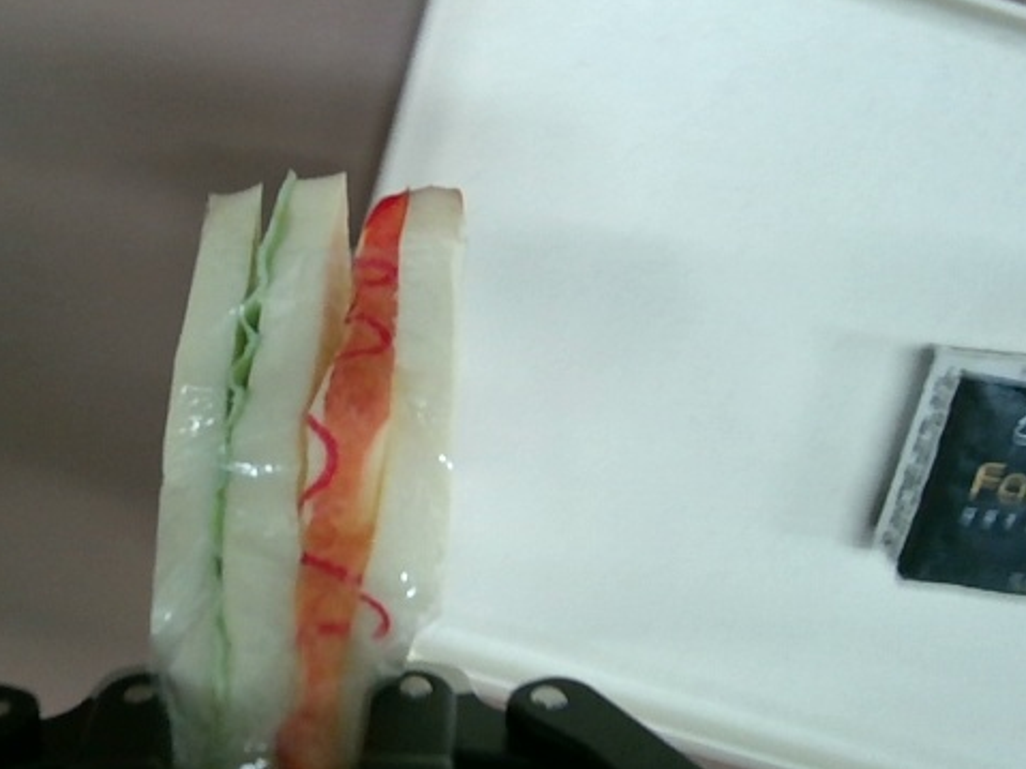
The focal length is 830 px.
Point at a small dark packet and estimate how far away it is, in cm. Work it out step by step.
Pixel: (986, 502)
Endpoints: (973, 588), (1006, 357)
Apparent size = sqrt((1006 - 973)^2 + (588 - 357)^2) = 233 px
Physical size ≈ 7.4 cm
Distance = focal length * physical size / apparent size = 830 * 7.4 / 233 = 26.4 cm
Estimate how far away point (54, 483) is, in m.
0.30
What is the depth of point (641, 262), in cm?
26.5
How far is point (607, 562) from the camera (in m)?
0.29
